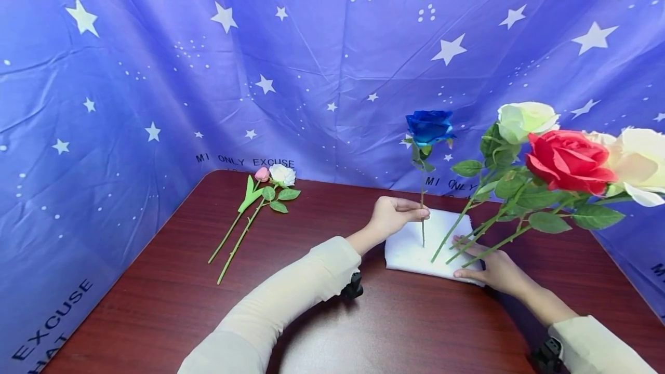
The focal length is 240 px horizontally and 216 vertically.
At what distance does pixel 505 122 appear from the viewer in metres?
0.338

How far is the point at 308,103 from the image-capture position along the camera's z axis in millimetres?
494

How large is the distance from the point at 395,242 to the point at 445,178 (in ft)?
0.823

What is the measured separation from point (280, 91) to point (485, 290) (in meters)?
0.602

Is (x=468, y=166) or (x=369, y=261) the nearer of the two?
(x=468, y=166)

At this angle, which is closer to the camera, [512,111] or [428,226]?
[512,111]

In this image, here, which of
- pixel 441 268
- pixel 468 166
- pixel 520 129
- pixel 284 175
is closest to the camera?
pixel 520 129

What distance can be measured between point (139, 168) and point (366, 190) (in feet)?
1.747

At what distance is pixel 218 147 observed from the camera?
25.28 inches

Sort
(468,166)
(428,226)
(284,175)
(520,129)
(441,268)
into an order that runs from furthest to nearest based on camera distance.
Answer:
(284,175) → (428,226) → (441,268) → (468,166) → (520,129)

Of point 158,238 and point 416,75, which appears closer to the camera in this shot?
point 416,75

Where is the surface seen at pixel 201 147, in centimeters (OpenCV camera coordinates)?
(-34.0, -11.7, 64.2)

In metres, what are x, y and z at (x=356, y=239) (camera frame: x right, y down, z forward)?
(0.044, 0.095, 0.392)

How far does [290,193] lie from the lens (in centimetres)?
63.9

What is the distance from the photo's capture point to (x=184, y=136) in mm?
591

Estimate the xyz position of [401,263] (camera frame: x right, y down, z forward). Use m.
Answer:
(0.146, 0.171, 0.491)

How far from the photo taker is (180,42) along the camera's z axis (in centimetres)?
42.7

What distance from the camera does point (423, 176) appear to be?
63.9cm

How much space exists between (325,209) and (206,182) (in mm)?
349

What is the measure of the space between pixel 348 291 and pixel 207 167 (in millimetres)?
549

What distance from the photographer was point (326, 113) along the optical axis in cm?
50.4

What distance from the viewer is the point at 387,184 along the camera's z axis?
0.661m

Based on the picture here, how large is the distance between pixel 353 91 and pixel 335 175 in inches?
10.79
